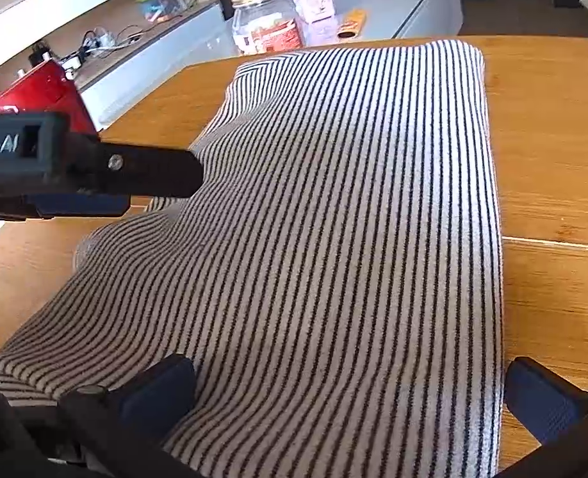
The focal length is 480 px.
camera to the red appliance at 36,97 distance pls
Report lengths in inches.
35.2 in.
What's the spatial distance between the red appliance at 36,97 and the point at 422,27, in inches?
34.1 in.
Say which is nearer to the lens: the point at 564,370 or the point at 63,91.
The point at 564,370.
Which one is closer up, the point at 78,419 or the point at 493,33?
The point at 78,419.
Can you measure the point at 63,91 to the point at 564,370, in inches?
42.3 in.
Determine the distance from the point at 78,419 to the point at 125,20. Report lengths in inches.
114.4 in.
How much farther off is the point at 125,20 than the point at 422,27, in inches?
58.9 in.
